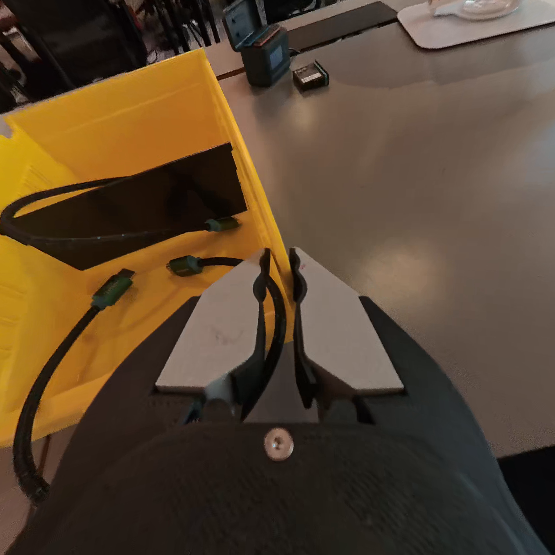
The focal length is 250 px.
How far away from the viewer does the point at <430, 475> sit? 4.6 cm, roughly.
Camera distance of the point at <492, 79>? Its depth is about 29.2 cm.
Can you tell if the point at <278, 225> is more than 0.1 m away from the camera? Yes
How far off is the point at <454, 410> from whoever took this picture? I'd estimate 5.9 cm.
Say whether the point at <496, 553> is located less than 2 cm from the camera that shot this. No
